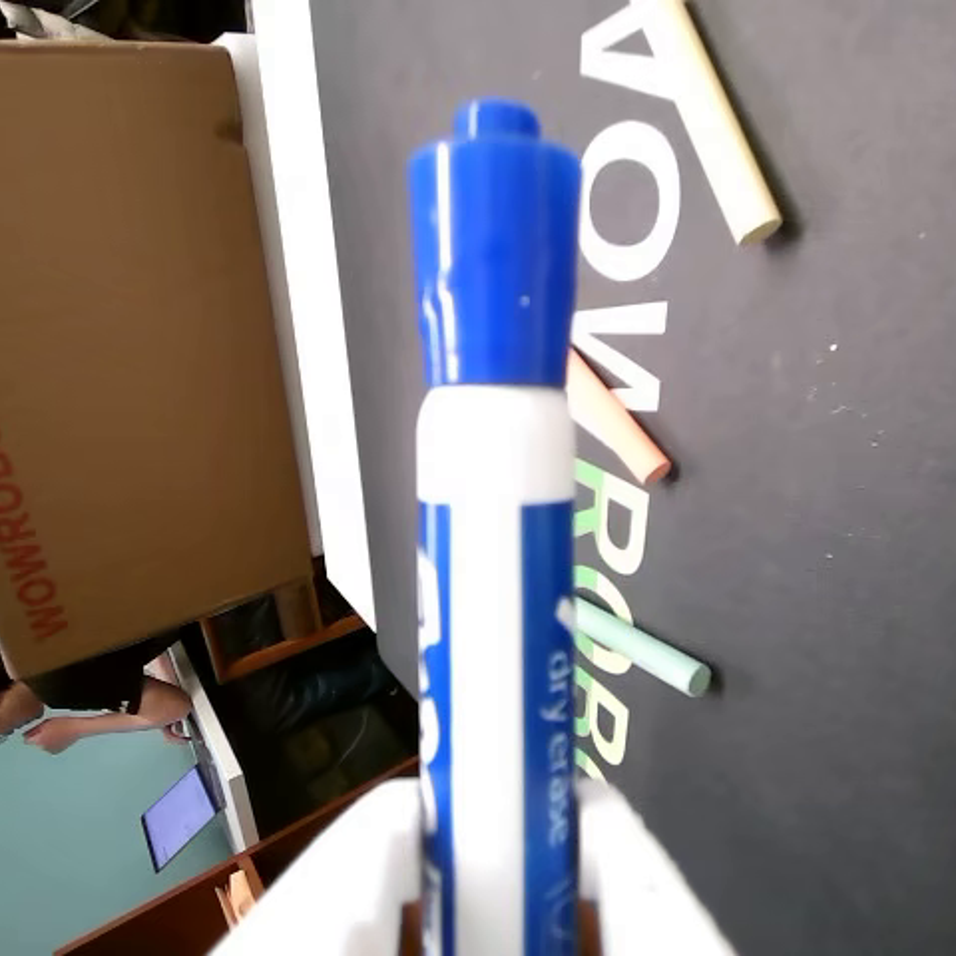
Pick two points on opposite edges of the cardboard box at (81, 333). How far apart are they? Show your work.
Real span ≈ 40.3 cm
Edges: (34, 42), (132, 641)
Apparent span = √((132 − 34)² + (641 − 42)²) = 607 px
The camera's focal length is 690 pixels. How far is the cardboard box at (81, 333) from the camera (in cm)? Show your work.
Distance from the camera = focal length × real span / apparent span = 690 × 40.3 / 607 = 45.8 cm
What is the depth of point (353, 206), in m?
0.31
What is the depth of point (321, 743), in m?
2.18
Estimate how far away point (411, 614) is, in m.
0.38
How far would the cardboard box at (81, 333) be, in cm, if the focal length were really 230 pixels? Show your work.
Distance from the camera = focal length × real span / apparent span = 230 × 40.3 / 607 = 15.3 cm
